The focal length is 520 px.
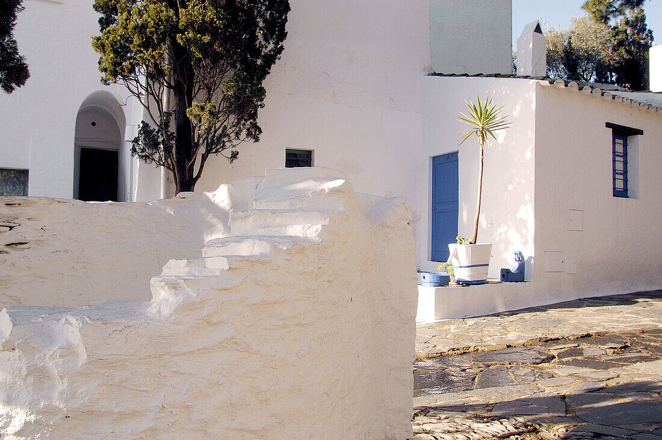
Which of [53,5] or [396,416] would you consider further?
[53,5]

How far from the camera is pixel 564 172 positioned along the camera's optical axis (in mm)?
8430

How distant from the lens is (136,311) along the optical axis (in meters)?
1.84

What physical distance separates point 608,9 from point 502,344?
2073 centimetres

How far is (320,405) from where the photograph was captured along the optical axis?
7.32ft

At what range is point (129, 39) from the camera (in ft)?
24.2

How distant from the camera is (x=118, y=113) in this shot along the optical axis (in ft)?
36.5

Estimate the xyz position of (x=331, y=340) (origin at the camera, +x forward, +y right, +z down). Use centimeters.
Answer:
(233, 0, 54)

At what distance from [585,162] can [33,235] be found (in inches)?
328

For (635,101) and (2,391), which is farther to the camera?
(635,101)

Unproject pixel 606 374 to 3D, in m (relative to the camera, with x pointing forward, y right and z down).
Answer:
(4.41, 2.34, 1.31)

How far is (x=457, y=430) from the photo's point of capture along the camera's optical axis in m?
3.18

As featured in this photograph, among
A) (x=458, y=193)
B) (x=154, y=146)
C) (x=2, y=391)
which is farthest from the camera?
(x=458, y=193)

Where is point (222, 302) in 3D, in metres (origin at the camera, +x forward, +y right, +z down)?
(1.90, -0.40, 0.30)

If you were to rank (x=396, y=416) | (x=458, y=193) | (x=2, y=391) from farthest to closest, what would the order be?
(x=458, y=193) → (x=396, y=416) → (x=2, y=391)

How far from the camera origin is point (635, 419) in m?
3.37

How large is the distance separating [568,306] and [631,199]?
3.01 meters

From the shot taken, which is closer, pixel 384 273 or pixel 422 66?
pixel 384 273

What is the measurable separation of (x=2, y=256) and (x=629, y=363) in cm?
518

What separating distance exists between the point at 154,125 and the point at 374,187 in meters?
4.10

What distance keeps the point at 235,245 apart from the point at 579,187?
26.2 ft

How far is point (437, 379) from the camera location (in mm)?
4383

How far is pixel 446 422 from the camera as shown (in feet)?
10.9
